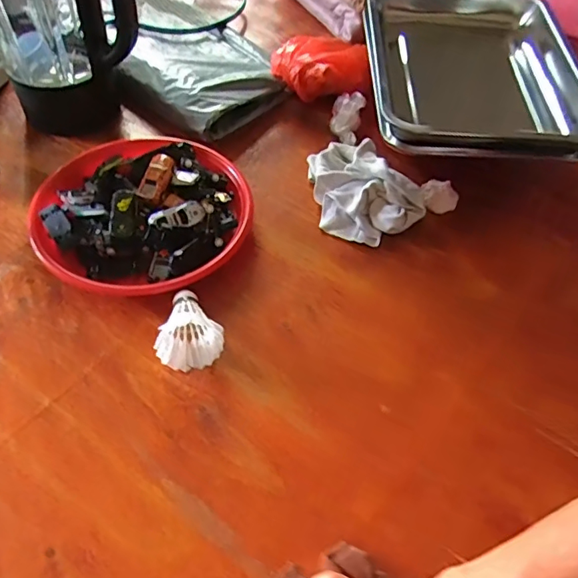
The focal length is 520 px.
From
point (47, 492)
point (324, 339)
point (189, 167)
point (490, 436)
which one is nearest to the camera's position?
point (47, 492)

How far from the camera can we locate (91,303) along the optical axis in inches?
22.30

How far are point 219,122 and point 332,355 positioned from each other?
401 millimetres

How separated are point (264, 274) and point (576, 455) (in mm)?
366

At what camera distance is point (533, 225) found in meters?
0.674

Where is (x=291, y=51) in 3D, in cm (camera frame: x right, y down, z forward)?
(0.3, -35.1, 77.3)

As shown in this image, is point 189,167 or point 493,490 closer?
point 493,490

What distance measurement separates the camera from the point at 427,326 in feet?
1.858

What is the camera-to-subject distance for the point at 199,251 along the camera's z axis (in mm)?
583

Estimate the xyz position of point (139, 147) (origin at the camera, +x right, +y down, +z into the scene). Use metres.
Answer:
(-0.194, -0.184, 0.679)

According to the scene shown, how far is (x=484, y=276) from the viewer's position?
61.5cm

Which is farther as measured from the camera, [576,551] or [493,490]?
[493,490]

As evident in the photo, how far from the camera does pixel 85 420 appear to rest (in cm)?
49.0

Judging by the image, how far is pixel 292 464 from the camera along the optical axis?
0.475m

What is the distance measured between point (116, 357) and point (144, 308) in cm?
6.0

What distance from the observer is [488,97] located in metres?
0.900

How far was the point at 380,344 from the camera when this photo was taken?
21.78 inches

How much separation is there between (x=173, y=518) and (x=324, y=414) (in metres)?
0.164

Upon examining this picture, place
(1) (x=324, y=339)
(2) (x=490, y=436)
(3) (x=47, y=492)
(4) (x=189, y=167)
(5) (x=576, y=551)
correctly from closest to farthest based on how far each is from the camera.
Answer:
(5) (x=576, y=551) < (3) (x=47, y=492) < (2) (x=490, y=436) < (1) (x=324, y=339) < (4) (x=189, y=167)

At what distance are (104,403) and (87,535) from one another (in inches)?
4.62

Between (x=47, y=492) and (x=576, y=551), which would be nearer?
(x=576, y=551)

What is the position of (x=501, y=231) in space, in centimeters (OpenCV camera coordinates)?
(27.1, -7.4, 66.5)

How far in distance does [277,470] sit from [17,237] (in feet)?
1.331
